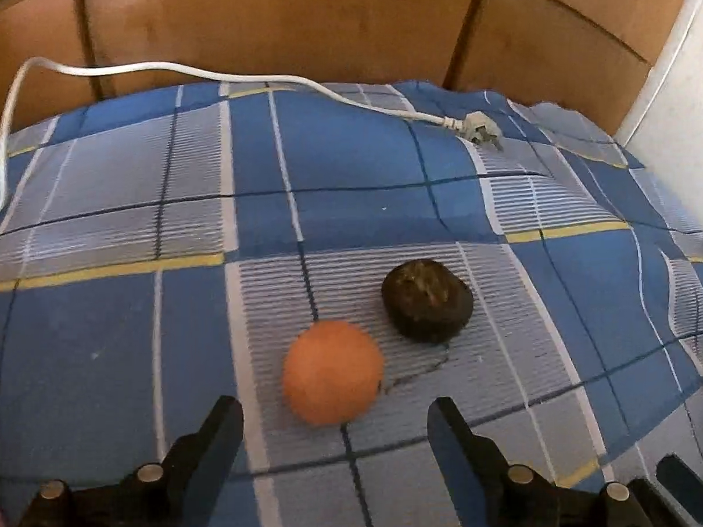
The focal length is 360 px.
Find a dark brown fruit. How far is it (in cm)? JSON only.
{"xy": [425, 308], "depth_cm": 15.6}
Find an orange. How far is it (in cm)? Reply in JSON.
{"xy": [333, 372], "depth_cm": 12.1}
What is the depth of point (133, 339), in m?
0.146
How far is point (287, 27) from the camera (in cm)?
25.5
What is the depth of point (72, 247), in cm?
16.4
